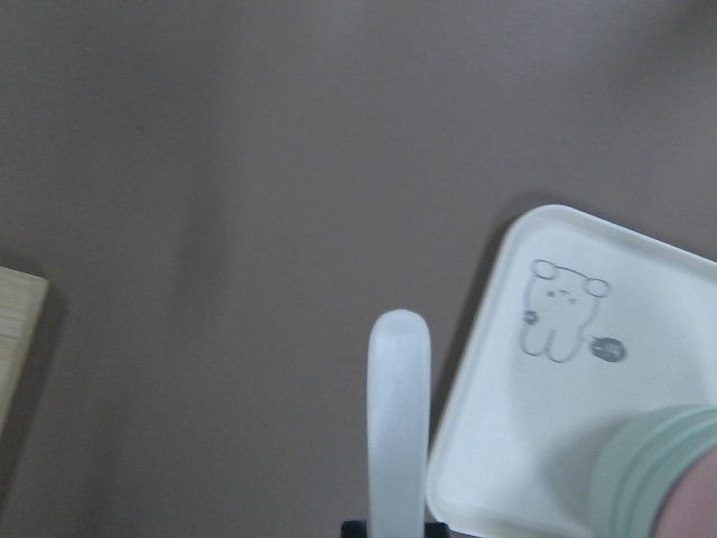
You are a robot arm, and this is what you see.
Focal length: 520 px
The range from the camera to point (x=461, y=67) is 33.5 centimeters.
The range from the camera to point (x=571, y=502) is 35.7 centimeters.
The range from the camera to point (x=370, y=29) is 32.4 centimeters.
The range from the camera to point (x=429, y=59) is 33.1 centimeters.
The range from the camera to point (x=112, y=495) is 30.5 centimeters.
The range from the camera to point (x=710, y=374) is 37.3 centimeters.
